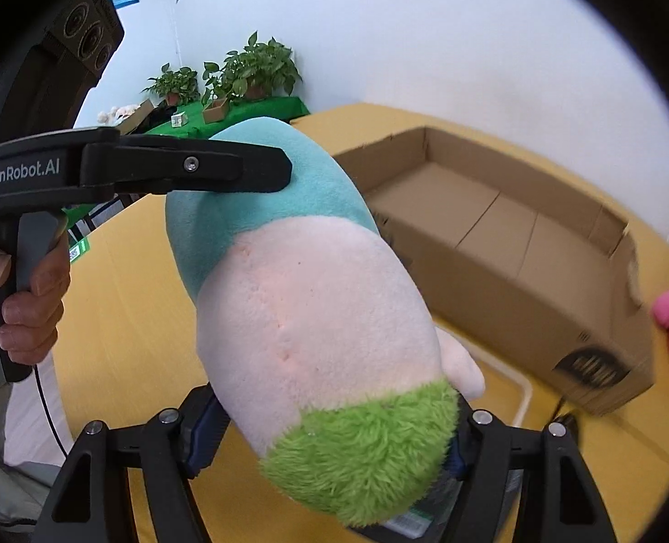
Determine the distance from the spot at pixel (271, 268) to the spot at pixel (225, 216). Answer in inches.

1.2 inches.

Measure how far the spot at pixel (386, 441) and the spot at pixel (384, 84) are from each other. Answer in inches.

45.6 inches.

Find the depth of the spot at pixel (384, 84). Answer in inches.

35.6 inches.

Which lies at a shorter distance from the camera: the spot at pixel (225, 216) or the spot at pixel (386, 441)?

The spot at pixel (386, 441).

Give me the range from the camera to the spot at pixel (410, 117). Answer in inches.

33.2 inches.

Where along the depth axis is the spot at pixel (301, 302), counting from the camera, in inches?

3.4 inches.

How far are the spot at pixel (295, 404) and the spot at pixel (410, 117) from each other, in inches?

39.4 inches.

Is the spot at pixel (271, 268) less than 5 inches away from where the picture was taken?

Yes.

